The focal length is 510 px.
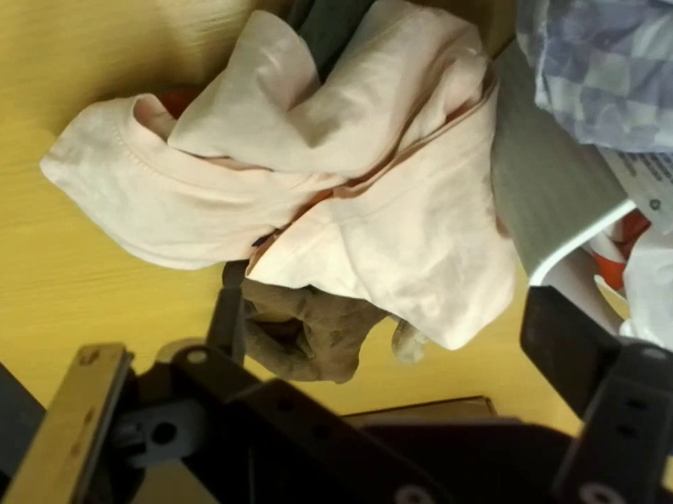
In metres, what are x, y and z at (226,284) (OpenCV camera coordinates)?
(-0.083, 0.025, 0.381)

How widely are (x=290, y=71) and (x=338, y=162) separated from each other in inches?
1.92

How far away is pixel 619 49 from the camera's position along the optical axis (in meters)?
0.168

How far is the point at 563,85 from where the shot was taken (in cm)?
19.0

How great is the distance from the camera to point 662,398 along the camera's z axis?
3.66 inches

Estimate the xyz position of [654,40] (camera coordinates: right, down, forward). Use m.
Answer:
(0.093, -0.062, 0.160)

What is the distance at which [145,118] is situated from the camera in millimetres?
268

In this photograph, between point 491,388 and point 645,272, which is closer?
point 645,272

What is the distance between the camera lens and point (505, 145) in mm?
259

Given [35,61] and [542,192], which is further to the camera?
[35,61]

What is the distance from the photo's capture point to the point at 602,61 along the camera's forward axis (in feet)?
0.571

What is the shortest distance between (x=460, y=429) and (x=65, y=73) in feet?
1.020

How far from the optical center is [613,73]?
6.77 inches

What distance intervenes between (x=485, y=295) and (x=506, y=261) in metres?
0.024

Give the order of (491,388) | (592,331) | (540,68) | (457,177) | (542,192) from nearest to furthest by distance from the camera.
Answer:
(592,331) < (540,68) < (542,192) < (457,177) < (491,388)

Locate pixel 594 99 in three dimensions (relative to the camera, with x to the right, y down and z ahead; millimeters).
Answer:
(86, -51, 181)

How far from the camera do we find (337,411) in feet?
1.857

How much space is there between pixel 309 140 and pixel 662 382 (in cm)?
17.5

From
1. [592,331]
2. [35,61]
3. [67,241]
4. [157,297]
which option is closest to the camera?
[592,331]

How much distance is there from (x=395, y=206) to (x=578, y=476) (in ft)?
0.680

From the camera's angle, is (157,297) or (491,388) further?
(491,388)

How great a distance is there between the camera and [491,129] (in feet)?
0.832

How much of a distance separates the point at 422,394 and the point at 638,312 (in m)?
0.338
